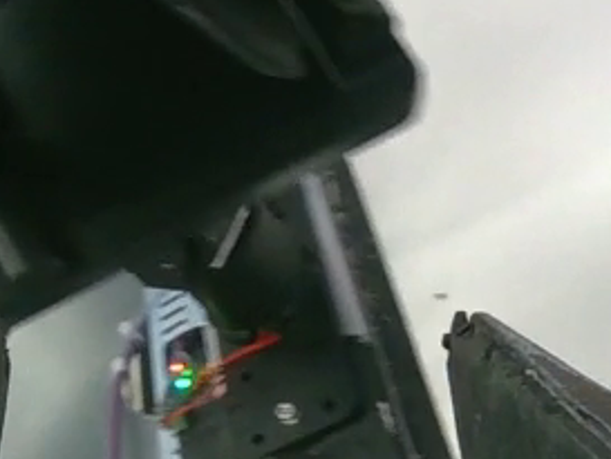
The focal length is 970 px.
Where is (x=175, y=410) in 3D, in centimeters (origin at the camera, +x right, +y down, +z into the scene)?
(-7.0, 9.7, 51.4)

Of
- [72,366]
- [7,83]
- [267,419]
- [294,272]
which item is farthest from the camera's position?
[72,366]

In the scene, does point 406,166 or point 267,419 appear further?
point 406,166

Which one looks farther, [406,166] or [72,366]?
[72,366]

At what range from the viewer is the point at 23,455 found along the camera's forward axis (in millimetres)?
565

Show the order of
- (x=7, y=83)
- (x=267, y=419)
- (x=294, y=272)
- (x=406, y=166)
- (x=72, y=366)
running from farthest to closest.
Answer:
(x=72, y=366) > (x=406, y=166) > (x=294, y=272) > (x=267, y=419) > (x=7, y=83)

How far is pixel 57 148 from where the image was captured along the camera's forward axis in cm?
17.1

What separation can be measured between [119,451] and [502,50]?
1.044 ft

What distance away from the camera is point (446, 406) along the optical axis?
1.469ft

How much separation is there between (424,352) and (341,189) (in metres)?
0.133

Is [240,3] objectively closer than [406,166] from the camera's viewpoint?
Yes

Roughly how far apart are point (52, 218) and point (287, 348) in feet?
1.126

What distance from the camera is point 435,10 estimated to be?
0.633 metres

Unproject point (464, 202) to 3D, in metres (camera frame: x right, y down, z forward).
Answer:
(0.083, -0.014, 0.517)

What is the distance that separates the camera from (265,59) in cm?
17.8

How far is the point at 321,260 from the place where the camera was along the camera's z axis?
536 millimetres

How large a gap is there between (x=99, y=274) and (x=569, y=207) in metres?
0.348

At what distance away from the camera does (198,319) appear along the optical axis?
0.556 meters

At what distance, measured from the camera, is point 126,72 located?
0.578 feet

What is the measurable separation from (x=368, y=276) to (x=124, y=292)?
0.574ft

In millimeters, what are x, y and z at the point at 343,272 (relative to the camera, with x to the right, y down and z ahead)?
(20, 23, 529)

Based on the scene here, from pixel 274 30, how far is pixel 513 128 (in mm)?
375

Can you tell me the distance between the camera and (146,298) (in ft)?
1.950
